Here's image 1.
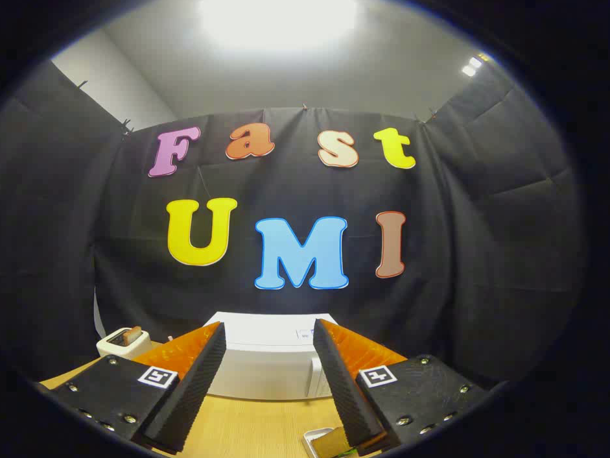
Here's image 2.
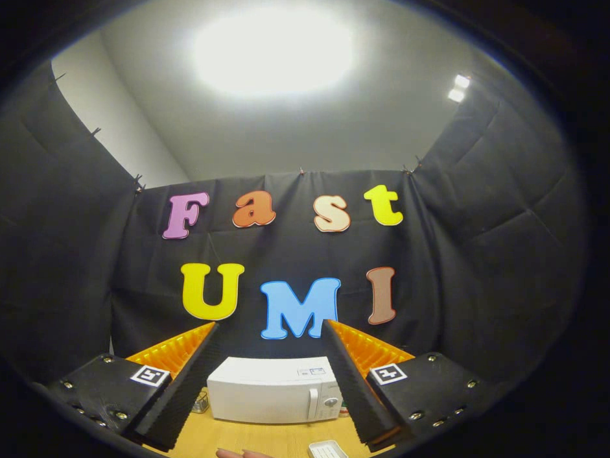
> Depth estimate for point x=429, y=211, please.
40.9 inches.
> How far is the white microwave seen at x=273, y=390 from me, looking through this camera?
16.1 inches.
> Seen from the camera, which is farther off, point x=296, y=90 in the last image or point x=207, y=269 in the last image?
Point x=296, y=90 in the last image.
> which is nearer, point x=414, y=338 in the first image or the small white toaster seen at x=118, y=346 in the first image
The small white toaster seen at x=118, y=346 in the first image.
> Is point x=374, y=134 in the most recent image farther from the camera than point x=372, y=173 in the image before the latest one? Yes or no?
Yes.
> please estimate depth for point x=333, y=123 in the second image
84.7 inches.
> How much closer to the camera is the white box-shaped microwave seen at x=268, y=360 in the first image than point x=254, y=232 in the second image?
24.1 inches.
